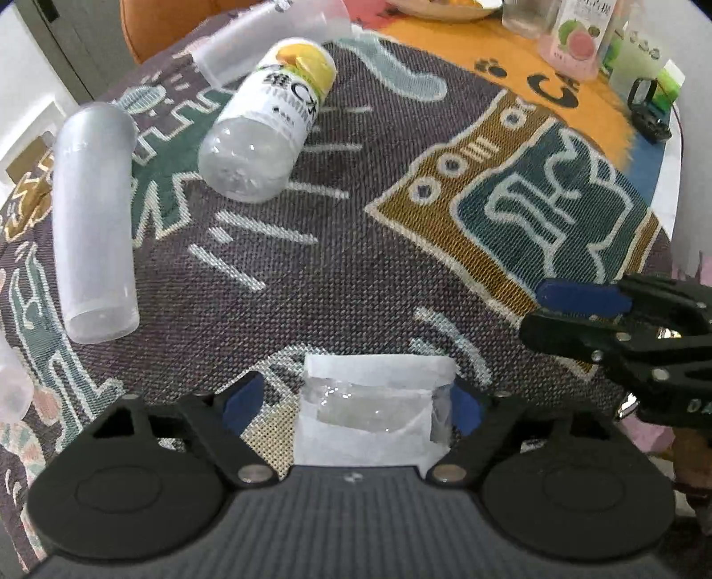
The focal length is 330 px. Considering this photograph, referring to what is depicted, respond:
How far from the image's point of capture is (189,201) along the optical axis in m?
0.220

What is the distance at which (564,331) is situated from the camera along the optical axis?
0.115 m

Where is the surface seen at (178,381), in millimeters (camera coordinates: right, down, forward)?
(-105, 50, 176)

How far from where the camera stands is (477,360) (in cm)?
17.2

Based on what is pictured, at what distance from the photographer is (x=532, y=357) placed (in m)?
0.170

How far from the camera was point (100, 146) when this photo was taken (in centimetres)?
17.4

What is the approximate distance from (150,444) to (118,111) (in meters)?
0.277

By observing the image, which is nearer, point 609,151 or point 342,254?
point 342,254

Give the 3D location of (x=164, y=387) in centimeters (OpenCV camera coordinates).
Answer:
(-11.5, 5.5, 17.5)

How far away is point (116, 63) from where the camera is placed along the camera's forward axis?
0.934m

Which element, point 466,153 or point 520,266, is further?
point 466,153

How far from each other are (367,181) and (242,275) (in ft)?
0.340

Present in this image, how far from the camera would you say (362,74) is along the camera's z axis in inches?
10.06

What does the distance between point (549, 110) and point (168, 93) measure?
16.33 inches

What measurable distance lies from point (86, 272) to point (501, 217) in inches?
10.26

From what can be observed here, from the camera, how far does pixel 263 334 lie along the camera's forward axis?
0.602 feet

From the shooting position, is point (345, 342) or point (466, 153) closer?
point (345, 342)
